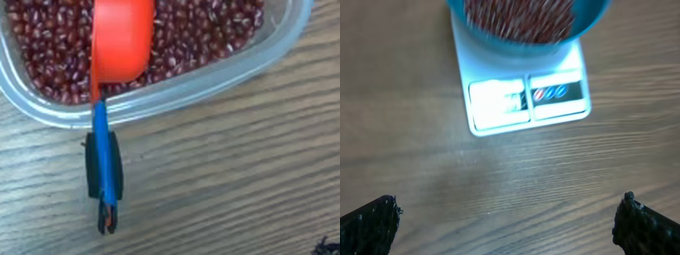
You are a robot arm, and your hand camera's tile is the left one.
Input: Distance from the blue handle located at 105,163 to the red scoop located at 121,18 (mm)?
Output: 83 mm
Input: depth from camera for the red scoop located at 121,18
I need it in mm.
Output: 248 mm
Input: Range to the blue handle located at 105,163 (mm)?
Output: 197 mm
Input: What is the distance between the camera and the spot at 253,141 (mm)?
Output: 331 mm
Input: Tell me the distance between the camera and the spot at 202,254. I need it in mm.
Output: 323 mm
Input: Depth reading at the spot at 147,192 (mm)?
Output: 319 mm
Input: Camera-to-spot at 48,158 range (mm)?
Output: 311 mm
